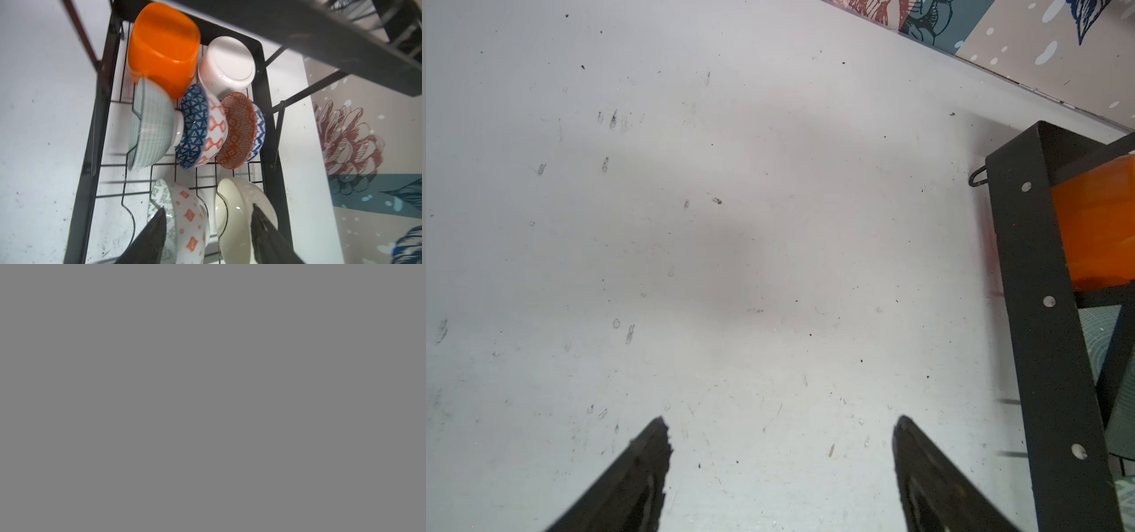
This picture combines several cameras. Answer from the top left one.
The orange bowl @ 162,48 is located 18.9 centimetres from the end effector's fingertips.
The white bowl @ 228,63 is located 23.4 centimetres from the end effector's fingertips.
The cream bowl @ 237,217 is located 16.1 centimetres from the end effector's fingertips.
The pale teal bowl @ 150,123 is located 9.8 centimetres from the end effector's fingertips.
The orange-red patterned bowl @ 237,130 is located 16.9 centimetres from the end effector's fingertips.
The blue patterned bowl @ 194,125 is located 11.1 centimetres from the end effector's fingertips.
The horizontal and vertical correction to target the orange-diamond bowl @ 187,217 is 2.1 centimetres left and 4.9 centimetres down.
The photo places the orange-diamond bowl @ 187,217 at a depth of 14.5 centimetres.
